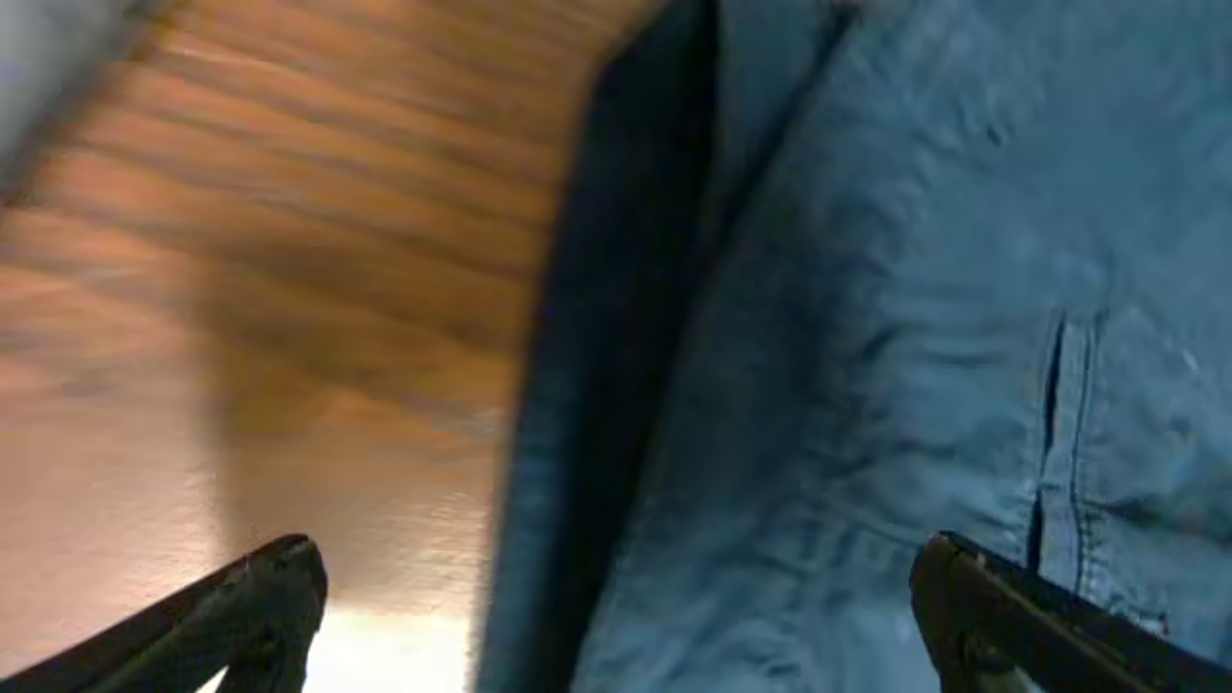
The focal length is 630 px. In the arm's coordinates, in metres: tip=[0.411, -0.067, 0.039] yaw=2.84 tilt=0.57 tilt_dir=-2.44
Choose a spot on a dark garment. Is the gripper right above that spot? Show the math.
Dark garment: at (882, 343)
Where the gripper would land: (544, 496)
Error right in the image ≈ 0.098 m
Error up in the image ≈ 0.037 m
Image right, in the arm's axes = (cos(yaw), sin(yaw)) = (cos(2.84), sin(2.84)) = (-0.955, 0.297)
Image up, in the arm's axes = (-sin(yaw), cos(yaw)) = (-0.297, -0.955)
Move = error right × image right + error up × image up = 0.098 × (-0.955, 0.297) + 0.037 × (-0.297, -0.955) = (-0.105, -0.006) m
Goal = tip + move = (0.411, -0.067) + (-0.105, -0.006) = (0.306, -0.073) m
Length of the move = √((-0.105)² + (-0.006)²) = 0.105 m
Lined up (within 0.02 m)? 0.105 ≥ 0.02, so no
